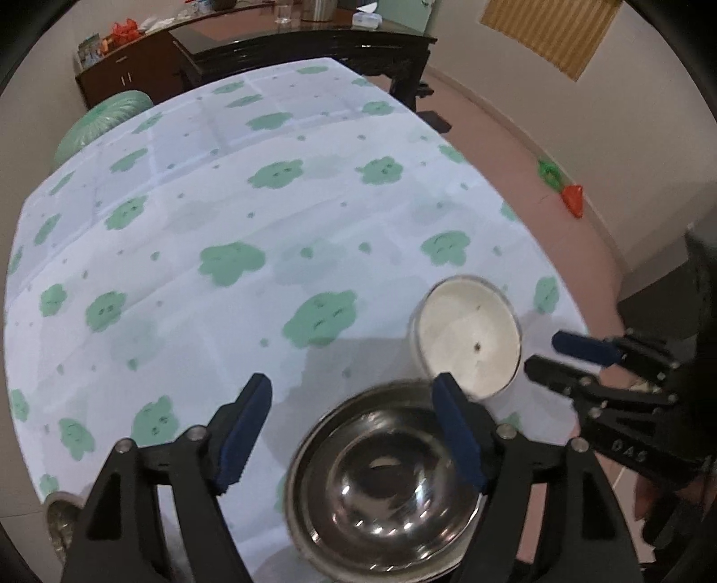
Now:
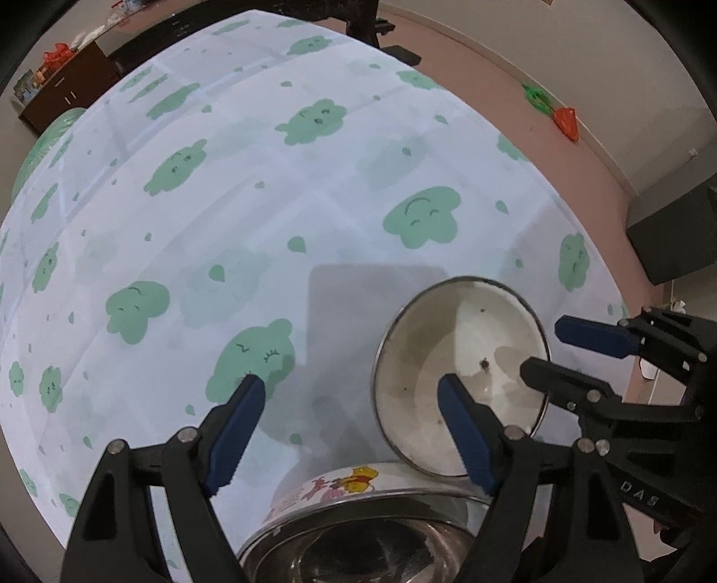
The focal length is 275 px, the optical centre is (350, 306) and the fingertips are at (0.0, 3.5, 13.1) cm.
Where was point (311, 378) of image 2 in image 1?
[364, 331]
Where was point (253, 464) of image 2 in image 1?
[308, 390]
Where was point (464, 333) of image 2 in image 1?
[465, 322]
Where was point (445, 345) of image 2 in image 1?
[452, 328]
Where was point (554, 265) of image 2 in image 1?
[530, 293]
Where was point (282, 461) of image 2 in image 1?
[332, 388]
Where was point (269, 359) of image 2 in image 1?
[336, 315]
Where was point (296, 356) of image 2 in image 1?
[356, 316]
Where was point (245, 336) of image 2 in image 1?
[321, 297]
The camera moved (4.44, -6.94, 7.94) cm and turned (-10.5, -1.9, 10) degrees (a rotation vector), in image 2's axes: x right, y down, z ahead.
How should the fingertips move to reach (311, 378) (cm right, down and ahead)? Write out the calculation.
Match in image 1: (364, 331)
Lens distortion: small
With the camera's turn undone = (364, 331) rotated by (10.5, 1.9, -10) degrees = (373, 277)
Parallax in y = 277 - 378 = -101 px
Pixels from centre = 277 - 306 = -29 px
Depth = (focal length * move down - pixels from centre * move ahead) / parallax = (275 * (-6.94) - (-29) * 7.94) / (-101) = (-1908.5 - (-230.26)) / (-101) = -1678.24 / (-101) = 16.6 cm
Right of the camera = (x - centre x) * depth / focal length = (311 - 350) * 16.6 / 275 = -2.4 cm
Down from the camera = (y - centre y) * depth / focal length = (378 - 306) * 16.6 / 275 = 4.3 cm
Offset = (right, down, depth) - fingertips = (-2.4, 4.3, 16.6) - (0.0, 3.5, 13.1) = (-2.4, 0.8, 3.5) cm
Between the fingers? no
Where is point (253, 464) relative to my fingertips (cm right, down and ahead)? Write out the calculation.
Match in image 1: (308, 390)
Lens distortion: too large to triangulate
Depth ≈ 15.0 cm
Right of the camera ≈ -6.3 cm
Down from the camera ≈ 10.3 cm
Offset = (right, down, depth) - fingertips = (-6.3, 10.3, 15.0) - (0.0, 3.5, 13.1) = (-6.3, 6.8, 1.9) cm
Between the fingers? no
